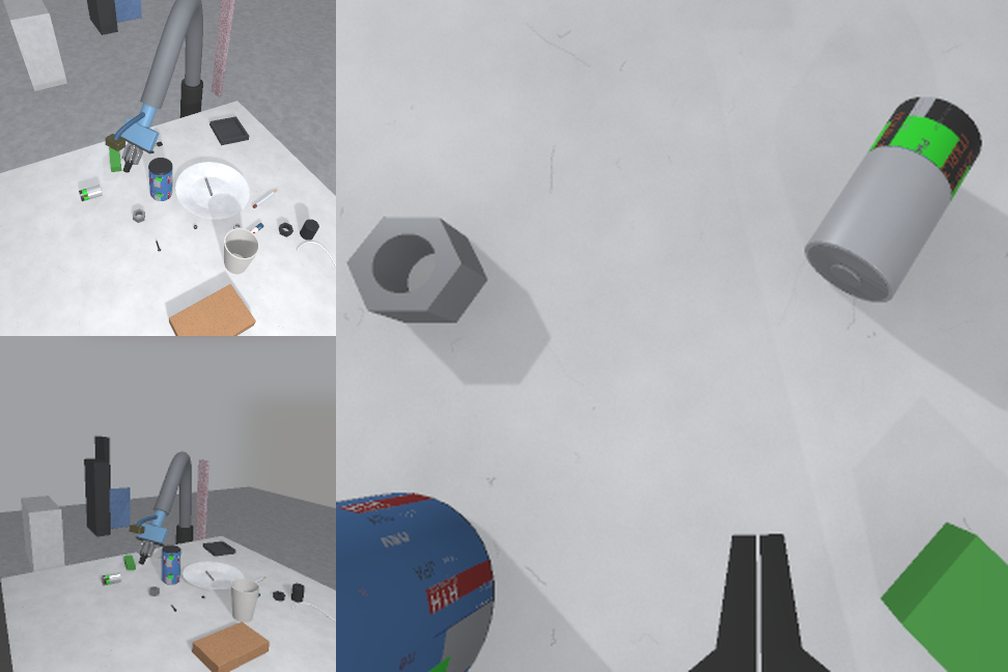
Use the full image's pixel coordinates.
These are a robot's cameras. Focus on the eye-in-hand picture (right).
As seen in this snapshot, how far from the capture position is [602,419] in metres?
0.172

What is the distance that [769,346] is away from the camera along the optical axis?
6.62 inches

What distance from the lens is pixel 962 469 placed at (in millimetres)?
150

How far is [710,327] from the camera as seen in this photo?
17.3cm

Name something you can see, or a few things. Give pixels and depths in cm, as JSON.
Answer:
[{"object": "battery", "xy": [895, 198], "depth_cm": 13.8}, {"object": "nut", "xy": [396, 264], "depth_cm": 18.7}]

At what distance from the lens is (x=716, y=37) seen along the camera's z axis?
0.644 feet

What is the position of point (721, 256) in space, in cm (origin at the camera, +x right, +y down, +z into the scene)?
(1.9, -2.9, 17.8)

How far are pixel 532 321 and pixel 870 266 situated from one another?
117mm

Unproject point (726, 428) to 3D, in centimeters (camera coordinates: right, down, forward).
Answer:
(2.0, 3.1, 16.5)

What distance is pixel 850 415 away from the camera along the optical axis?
0.523 ft

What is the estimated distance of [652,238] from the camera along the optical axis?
0.600 ft

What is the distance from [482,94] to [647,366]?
0.127 meters

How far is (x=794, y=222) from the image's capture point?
0.577 feet

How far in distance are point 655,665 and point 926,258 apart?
16.4 cm
